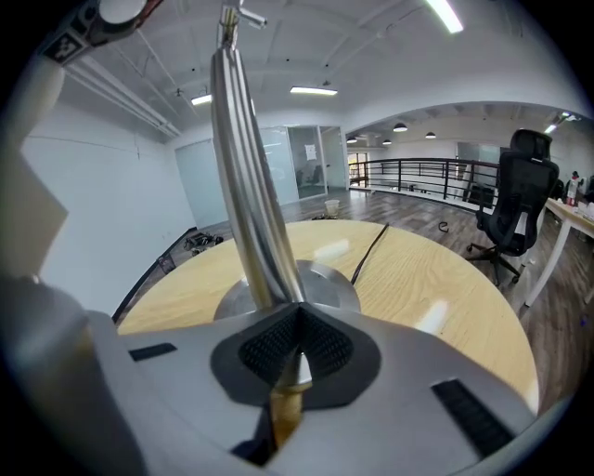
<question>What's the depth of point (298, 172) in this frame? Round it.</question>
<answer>Roughly 429 centimeters</answer>
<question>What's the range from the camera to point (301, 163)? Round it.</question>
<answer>Roughly 422 centimeters</answer>
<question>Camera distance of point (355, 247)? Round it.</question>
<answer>Roughly 27 centimeters</answer>
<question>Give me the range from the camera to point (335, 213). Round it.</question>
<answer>Roughly 262 centimeters</answer>
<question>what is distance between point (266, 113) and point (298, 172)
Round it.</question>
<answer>Roughly 205 centimeters</answer>
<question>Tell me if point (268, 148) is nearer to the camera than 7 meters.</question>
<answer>Yes</answer>
